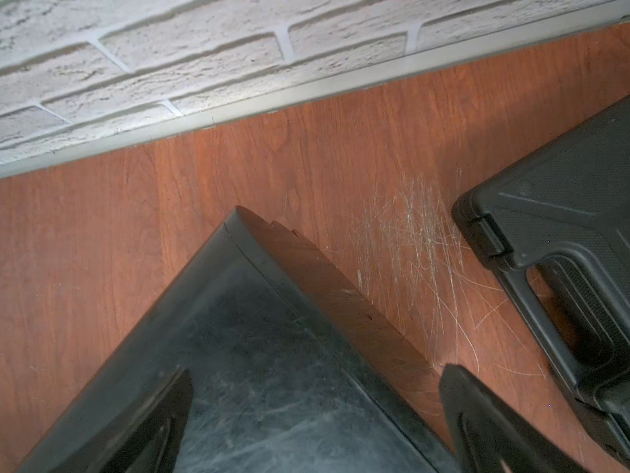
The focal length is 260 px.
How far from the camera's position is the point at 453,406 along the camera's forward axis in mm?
95

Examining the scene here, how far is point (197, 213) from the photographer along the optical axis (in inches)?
13.15

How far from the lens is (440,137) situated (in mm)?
286

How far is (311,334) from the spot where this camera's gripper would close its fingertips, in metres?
0.02

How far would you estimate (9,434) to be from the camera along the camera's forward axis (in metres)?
0.35

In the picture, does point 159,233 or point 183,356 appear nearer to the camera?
point 183,356

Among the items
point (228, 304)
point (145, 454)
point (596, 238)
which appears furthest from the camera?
point (596, 238)

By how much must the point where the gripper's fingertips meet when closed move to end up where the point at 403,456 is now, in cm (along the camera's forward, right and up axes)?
(1.0, 3.3, -3.2)

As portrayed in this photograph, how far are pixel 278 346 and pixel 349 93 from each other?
287 millimetres

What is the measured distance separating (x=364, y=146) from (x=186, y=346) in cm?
25.4

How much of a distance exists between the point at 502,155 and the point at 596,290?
0.14 m

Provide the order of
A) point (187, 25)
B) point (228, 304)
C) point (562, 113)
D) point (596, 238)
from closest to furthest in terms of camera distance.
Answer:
point (228, 304), point (596, 238), point (187, 25), point (562, 113)

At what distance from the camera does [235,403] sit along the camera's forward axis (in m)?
0.12

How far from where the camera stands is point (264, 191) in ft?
1.05

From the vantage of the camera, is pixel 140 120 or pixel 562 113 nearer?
pixel 562 113

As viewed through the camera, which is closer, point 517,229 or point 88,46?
point 517,229

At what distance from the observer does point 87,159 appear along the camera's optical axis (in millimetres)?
379

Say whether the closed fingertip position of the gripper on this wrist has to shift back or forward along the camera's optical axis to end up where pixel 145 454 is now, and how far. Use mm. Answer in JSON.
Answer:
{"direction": "back", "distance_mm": 25}

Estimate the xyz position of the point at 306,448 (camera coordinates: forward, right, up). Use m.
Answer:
(0.114, -0.004, -0.084)

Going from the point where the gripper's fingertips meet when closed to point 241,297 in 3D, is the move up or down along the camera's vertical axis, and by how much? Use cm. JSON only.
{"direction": "up", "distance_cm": 2.3}

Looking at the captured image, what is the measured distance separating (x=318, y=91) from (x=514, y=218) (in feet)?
0.81

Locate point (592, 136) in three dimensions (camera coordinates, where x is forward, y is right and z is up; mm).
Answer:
(204, 219, 74)

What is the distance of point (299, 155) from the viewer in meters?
0.32

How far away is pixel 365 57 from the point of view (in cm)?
30.3

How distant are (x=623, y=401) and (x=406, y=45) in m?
0.35

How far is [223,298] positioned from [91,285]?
33.7cm

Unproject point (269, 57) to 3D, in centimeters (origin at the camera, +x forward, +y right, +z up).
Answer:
(28.8, -5.0, 18.2)
